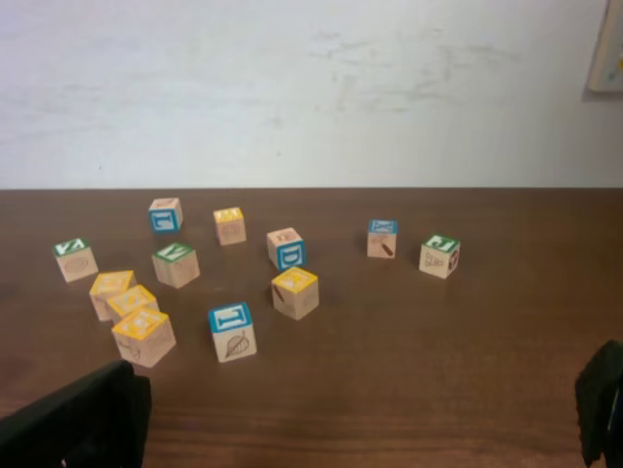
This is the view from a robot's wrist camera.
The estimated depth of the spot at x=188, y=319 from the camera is 38 centimeters.
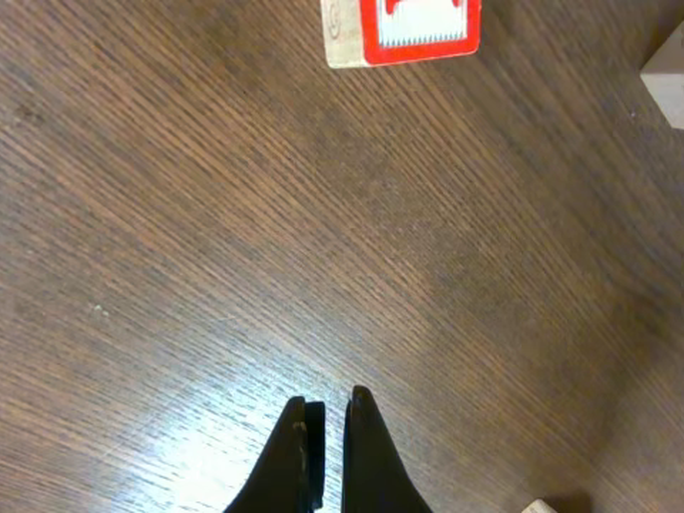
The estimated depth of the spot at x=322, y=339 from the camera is 16 centimeters.
